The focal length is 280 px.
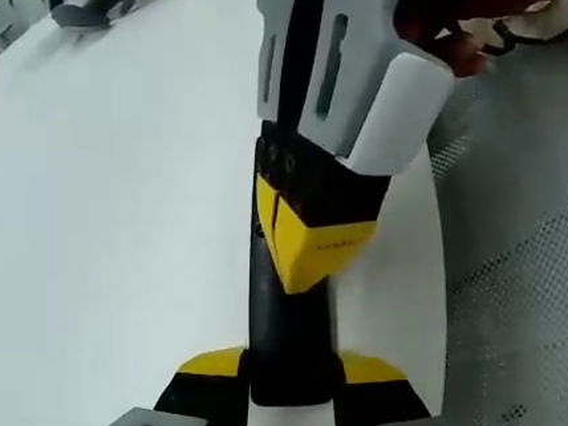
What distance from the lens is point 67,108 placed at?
8.52 inches

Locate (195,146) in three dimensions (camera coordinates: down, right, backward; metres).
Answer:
(-0.045, -0.061, -0.184)

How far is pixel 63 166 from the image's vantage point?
17.9 centimetres

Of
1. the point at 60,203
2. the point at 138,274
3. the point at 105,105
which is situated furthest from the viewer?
the point at 105,105

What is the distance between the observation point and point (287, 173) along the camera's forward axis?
93 millimetres

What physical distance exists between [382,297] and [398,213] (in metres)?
0.052

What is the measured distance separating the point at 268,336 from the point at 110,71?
0.313m

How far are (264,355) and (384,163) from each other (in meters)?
0.088

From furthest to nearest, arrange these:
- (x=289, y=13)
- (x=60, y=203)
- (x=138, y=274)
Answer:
(x=60, y=203), (x=138, y=274), (x=289, y=13)

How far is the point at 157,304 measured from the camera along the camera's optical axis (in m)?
0.134

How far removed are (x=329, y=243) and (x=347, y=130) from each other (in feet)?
0.129

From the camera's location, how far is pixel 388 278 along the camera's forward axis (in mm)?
137

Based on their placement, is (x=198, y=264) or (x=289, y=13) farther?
(x=198, y=264)

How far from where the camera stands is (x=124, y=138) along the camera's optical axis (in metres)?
0.190

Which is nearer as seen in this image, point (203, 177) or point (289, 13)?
point (289, 13)

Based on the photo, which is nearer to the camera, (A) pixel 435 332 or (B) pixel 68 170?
(A) pixel 435 332

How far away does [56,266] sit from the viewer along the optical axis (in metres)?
0.141

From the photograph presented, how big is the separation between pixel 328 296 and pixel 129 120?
0.203m

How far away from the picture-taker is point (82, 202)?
0.536ft

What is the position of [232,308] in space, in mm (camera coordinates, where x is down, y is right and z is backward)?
(48, -26, -135)

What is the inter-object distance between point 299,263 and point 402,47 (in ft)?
0.238

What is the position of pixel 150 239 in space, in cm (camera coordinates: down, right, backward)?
(1.6, -7.8, -15.2)

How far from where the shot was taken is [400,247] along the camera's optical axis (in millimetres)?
146
